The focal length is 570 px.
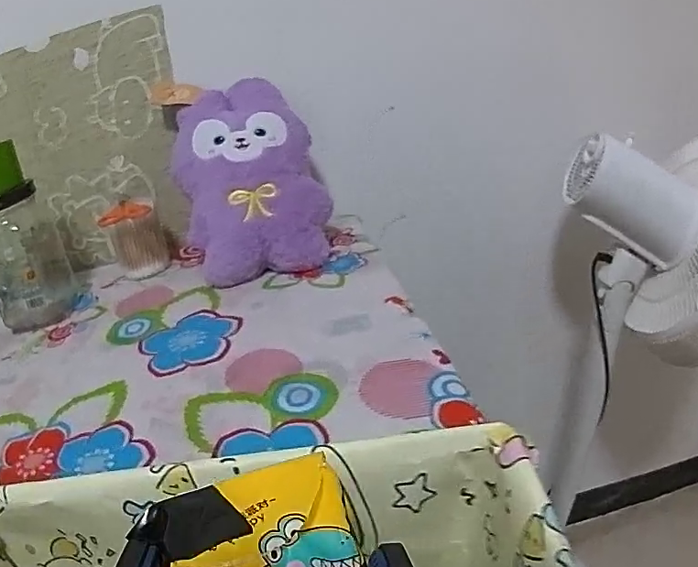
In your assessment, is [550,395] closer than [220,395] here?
No

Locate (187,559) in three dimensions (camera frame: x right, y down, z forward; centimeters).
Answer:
(-3.0, 5.1, 9.4)

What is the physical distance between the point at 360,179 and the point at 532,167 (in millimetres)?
229

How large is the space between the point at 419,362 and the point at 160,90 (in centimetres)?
40.8

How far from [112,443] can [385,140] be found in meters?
0.46

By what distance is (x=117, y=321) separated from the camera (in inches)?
18.95

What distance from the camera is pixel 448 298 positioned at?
751 mm

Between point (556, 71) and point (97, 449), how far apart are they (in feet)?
2.17

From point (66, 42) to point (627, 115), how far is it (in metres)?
0.69

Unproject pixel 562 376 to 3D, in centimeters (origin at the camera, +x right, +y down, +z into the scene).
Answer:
(34.4, 13.2, 85.1)

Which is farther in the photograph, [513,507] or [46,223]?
[46,223]

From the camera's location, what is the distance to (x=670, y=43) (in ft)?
2.16

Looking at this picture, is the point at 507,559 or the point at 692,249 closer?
the point at 507,559

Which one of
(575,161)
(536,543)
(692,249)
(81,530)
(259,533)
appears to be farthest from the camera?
(575,161)

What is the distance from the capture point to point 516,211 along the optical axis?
0.72 m

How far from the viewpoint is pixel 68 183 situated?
1.924 ft

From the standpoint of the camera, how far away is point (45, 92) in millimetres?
540

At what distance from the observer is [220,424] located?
0.33 metres

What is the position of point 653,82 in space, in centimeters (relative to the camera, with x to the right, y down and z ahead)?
(42.9, -30.3, 67.9)

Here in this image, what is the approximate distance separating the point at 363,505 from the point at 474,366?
26.30 inches

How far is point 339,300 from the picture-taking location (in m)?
0.46

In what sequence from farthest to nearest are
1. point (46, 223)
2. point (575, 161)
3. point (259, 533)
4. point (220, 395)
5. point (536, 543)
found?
1. point (575, 161)
2. point (46, 223)
3. point (220, 395)
4. point (536, 543)
5. point (259, 533)

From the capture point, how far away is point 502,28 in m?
0.62
